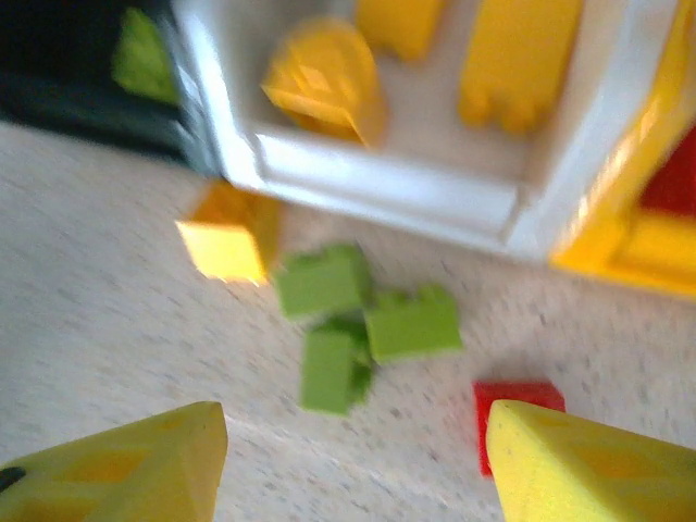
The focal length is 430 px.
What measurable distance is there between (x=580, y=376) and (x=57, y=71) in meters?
0.270

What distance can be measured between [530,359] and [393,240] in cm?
7.5

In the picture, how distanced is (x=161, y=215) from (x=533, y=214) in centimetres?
16.7

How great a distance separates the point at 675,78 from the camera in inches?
3.56

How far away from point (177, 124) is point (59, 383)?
0.160m

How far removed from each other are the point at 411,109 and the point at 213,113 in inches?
3.25

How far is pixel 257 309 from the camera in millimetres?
198

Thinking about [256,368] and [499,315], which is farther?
[256,368]

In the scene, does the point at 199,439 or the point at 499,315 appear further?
the point at 499,315

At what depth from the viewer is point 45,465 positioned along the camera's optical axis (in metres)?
0.064

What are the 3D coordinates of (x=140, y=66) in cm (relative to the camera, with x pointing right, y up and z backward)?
(-9.1, 8.7, -18.5)

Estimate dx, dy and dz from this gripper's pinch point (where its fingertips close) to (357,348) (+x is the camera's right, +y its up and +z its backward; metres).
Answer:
(0.001, 0.004, -0.065)

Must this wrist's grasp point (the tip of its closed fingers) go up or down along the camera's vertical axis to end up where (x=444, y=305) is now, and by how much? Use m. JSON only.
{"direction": "up", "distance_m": 0.021}

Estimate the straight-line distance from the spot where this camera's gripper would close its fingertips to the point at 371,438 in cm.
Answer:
10.5

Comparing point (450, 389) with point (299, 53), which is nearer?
point (299, 53)

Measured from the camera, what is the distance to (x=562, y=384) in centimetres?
17.2

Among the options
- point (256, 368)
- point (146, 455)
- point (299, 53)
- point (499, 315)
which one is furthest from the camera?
point (256, 368)

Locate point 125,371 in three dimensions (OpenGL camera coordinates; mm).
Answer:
(-113, -53, -213)

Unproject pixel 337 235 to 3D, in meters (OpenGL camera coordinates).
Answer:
(-0.005, 0.013, -0.189)

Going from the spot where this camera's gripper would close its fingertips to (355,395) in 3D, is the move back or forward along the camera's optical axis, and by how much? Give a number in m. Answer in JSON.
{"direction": "forward", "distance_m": 0.070}

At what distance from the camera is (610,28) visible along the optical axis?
0.102 m

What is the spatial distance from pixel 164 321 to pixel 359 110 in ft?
0.461

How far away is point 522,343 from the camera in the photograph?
6.87 inches

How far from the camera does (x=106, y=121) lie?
0.167 m

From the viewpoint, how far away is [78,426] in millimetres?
220

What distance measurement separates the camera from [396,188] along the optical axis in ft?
0.473

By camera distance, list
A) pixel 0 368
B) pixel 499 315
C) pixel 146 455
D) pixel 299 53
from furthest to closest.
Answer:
pixel 0 368 > pixel 499 315 > pixel 299 53 > pixel 146 455
